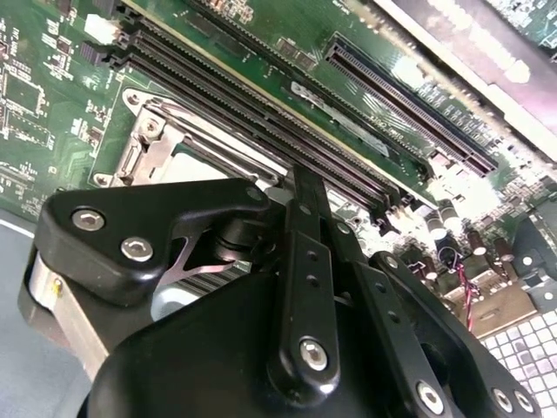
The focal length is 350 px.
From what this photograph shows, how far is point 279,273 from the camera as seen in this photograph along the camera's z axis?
3.35 inches

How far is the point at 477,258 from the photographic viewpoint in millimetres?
190

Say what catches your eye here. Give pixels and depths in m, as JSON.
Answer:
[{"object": "socket", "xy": [152, 144], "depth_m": 0.159}]

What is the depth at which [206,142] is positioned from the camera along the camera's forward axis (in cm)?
16.1

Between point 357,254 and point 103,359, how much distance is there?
0.08 meters

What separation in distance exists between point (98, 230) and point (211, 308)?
1.11 inches

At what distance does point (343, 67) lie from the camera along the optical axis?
0.13 metres

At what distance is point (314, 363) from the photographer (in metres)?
0.06

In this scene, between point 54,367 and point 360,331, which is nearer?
point 360,331

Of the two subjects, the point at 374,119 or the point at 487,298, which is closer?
the point at 374,119

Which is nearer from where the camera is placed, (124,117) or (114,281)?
(114,281)

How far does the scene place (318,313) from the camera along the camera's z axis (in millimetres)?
72

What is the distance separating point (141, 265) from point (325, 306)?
0.04 meters

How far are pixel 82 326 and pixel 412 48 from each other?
8.3 centimetres

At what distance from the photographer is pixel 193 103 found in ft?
0.49

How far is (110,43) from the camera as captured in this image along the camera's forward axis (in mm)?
127

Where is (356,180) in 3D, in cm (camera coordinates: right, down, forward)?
(3.8, -1.3, 16.4)

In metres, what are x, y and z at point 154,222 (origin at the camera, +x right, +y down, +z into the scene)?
(-0.028, 0.004, 0.080)
